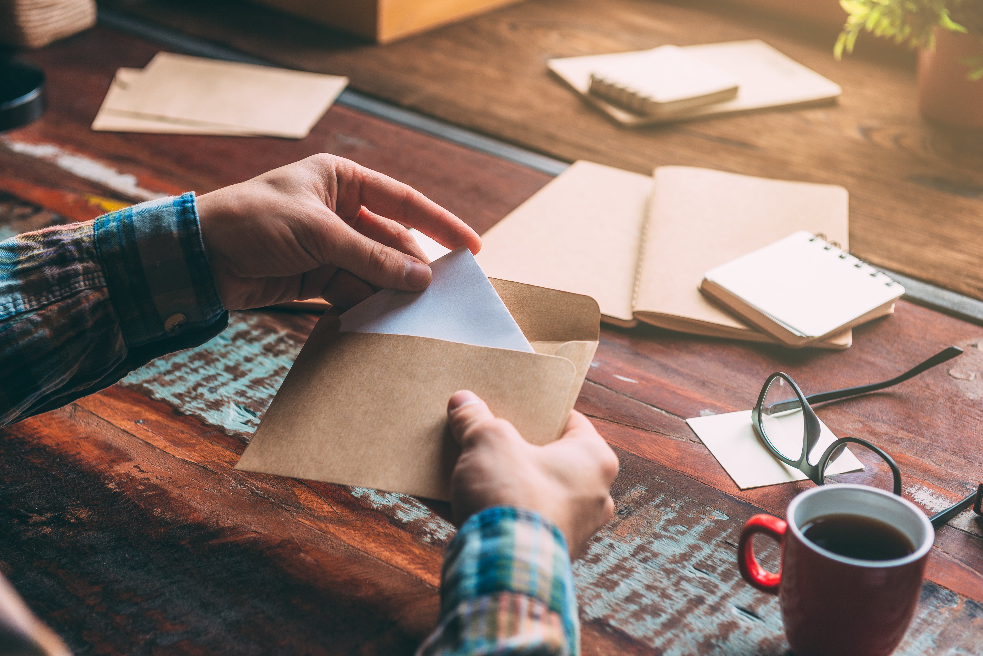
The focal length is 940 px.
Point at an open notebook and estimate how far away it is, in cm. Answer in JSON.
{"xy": [657, 241], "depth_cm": 65.1}
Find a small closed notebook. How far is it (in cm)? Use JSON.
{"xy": [802, 288], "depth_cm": 59.5}
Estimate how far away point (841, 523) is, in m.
0.420
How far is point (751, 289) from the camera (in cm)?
59.3
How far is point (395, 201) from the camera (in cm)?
56.7
